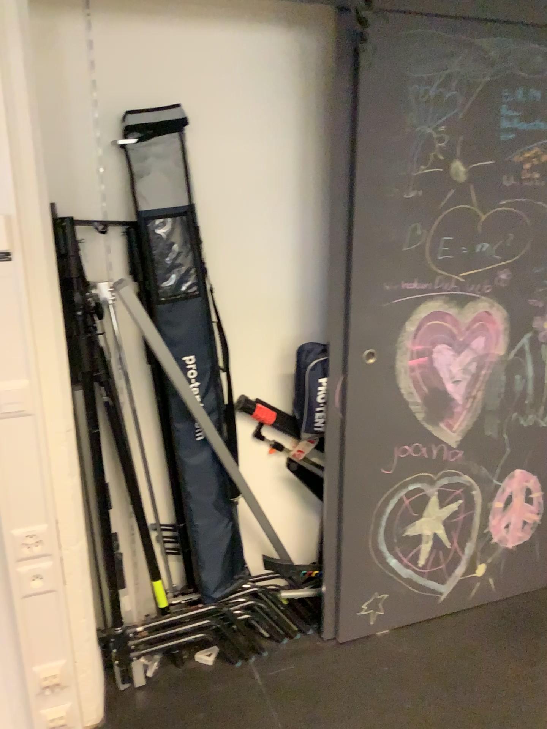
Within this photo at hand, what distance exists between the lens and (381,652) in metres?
2.10

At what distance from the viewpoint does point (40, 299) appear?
1.45 meters

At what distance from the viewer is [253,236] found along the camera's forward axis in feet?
6.45

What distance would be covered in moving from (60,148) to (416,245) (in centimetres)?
107

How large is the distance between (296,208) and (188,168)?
38 cm

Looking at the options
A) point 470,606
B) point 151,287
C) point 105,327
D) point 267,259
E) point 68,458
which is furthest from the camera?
point 470,606

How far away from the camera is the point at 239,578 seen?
2.14m

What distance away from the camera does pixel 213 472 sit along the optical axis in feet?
6.35

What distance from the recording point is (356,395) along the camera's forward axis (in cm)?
191

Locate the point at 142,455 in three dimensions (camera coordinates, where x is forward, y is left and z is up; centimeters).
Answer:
(201, 43, -33)

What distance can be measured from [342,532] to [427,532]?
0.34m

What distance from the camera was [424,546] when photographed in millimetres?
2174

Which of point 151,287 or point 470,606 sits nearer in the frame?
point 151,287

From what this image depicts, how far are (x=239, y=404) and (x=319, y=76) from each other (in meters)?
1.10

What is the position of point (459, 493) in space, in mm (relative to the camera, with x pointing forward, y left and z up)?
(2156, -665, -486)

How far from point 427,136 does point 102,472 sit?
4.64 feet

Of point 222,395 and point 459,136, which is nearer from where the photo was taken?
point 459,136

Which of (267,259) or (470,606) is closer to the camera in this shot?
(267,259)

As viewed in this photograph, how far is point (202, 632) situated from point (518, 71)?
81.3 inches

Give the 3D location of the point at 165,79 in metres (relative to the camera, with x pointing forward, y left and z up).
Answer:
(1.74, 0.31, 0.80)

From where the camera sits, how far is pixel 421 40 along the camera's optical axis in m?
1.66

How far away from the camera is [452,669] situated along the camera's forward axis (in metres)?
2.03

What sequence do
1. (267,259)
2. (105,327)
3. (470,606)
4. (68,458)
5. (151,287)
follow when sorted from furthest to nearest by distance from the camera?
(470,606)
(267,259)
(105,327)
(151,287)
(68,458)
